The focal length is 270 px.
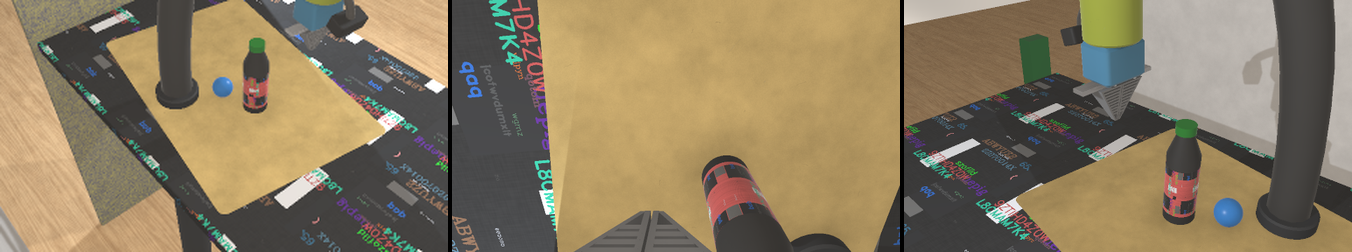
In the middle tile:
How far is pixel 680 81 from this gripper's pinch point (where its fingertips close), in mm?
165

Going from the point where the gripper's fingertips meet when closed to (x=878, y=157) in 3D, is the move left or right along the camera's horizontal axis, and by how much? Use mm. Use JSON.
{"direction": "right", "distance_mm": 220}

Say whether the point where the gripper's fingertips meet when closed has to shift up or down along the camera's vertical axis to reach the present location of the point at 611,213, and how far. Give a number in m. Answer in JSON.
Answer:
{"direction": "down", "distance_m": 0.060}

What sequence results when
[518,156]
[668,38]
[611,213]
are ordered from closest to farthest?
[668,38]
[518,156]
[611,213]

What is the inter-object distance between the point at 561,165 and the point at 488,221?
11.4 cm

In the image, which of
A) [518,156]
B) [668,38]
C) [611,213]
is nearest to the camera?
[668,38]

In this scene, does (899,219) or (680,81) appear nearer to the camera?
(680,81)

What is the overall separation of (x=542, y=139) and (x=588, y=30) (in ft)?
0.385

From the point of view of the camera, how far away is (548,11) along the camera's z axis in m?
0.229

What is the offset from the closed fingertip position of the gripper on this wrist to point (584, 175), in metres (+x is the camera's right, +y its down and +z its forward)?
(-0.086, 0.015, 0.174)

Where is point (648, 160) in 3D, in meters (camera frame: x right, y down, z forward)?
(-0.029, 0.036, 0.276)

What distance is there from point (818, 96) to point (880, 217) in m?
0.169

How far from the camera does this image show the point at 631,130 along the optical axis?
0.265 m

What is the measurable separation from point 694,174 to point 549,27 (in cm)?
19.5

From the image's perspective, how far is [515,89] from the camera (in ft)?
0.822

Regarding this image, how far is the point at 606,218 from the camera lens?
29.8 cm

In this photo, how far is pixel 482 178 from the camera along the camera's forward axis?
0.919ft

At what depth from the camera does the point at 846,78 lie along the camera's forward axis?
252 mm

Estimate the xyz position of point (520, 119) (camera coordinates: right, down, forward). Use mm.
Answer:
(-152, -6, 260)

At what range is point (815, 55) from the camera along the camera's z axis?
0.802 feet

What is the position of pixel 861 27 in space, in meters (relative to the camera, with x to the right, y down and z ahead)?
(0.165, -0.087, 0.237)

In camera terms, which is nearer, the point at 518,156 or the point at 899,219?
the point at 518,156

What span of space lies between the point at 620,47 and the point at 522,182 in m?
0.177

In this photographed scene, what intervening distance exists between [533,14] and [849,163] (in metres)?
0.338

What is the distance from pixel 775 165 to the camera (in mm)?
280

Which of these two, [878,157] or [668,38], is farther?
[878,157]

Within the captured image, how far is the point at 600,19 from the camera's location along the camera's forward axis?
0.761 feet
